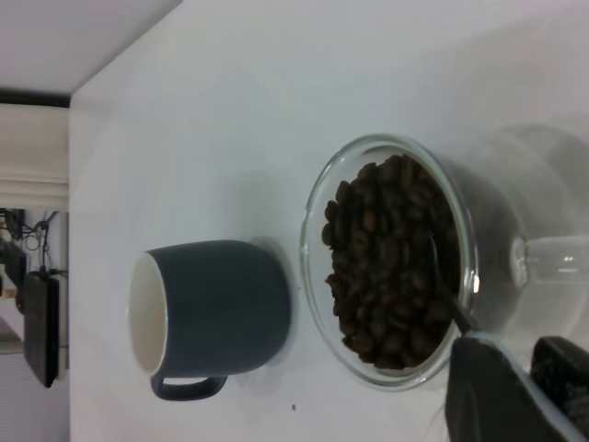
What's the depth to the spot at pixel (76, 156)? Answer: ~88.7 cm.
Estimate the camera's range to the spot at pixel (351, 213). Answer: ~21.3 cm.
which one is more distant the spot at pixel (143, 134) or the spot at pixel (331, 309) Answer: The spot at pixel (143, 134).
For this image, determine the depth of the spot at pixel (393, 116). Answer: ~29.6 cm.
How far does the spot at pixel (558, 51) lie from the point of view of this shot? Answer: ~22.1 cm.
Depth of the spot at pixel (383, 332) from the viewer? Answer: ~20.0 cm.
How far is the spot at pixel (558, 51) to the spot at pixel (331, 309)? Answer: ~13.5 cm.
